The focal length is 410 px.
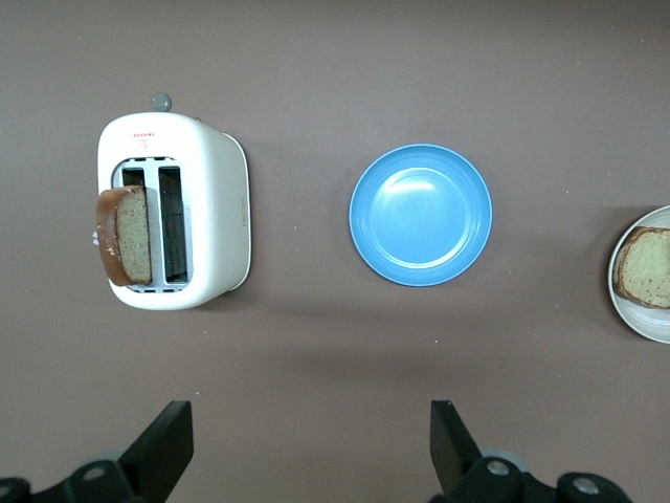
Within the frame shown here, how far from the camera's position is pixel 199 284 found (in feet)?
1.48

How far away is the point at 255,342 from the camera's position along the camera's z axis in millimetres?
621

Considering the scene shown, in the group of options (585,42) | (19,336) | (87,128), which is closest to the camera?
(585,42)

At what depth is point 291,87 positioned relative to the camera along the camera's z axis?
1.895ft

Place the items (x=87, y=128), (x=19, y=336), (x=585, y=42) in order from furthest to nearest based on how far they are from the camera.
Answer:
(x=19, y=336) > (x=87, y=128) > (x=585, y=42)

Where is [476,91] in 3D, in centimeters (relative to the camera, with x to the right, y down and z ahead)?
(19.4, -23.0, 56.5)

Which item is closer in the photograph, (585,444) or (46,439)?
(585,444)

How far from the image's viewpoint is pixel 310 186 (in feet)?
1.94

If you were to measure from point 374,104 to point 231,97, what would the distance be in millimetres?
205

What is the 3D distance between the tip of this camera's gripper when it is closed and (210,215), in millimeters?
333

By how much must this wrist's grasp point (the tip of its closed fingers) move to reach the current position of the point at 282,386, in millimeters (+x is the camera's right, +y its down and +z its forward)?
(-77, 138, 462)

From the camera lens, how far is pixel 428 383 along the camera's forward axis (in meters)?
0.61

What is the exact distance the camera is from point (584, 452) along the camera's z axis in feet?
2.01

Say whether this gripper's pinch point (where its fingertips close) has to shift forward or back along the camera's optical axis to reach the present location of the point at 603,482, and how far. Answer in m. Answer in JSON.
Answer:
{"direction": "back", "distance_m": 0.070}

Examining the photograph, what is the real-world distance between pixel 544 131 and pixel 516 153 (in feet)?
0.16

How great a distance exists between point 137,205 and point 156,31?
30.9 cm

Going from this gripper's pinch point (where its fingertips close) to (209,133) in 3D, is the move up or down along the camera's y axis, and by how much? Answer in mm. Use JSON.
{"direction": "up", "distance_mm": 205}

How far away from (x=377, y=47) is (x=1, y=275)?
67.0 cm

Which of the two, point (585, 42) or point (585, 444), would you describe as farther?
point (585, 444)

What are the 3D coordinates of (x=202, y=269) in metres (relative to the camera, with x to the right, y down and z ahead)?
(-0.150, 0.015, 0.449)

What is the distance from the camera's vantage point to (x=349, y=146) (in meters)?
0.58

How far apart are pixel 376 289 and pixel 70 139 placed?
0.51 m

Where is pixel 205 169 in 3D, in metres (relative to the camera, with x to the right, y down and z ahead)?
(-0.146, -0.095, 0.444)

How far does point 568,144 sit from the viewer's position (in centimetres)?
56.6

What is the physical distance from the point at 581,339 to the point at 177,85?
0.70m

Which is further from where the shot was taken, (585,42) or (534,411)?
(534,411)

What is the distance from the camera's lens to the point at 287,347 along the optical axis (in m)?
0.62
